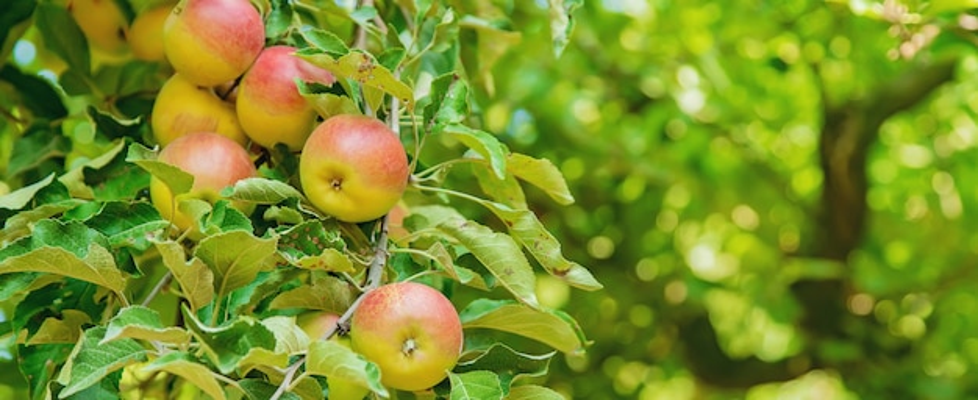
[request] What's the z-distance of the apple at (408, 335) from the camera? In metres, please.
[reply] 1.04 m
[request] How far into the scene is the green leaf at (525, 324), counting from the camera? In metres, please.
[reply] 1.13 m
[request] Looking at this photo, what's the depth of the spot at pixel (88, 246)? In metres, please.
[reply] 1.07 m
[request] What's the length of the vector from the green leaf at (525, 324) to the apple at (408, 335)? In metres, please.
[reply] 0.12 m
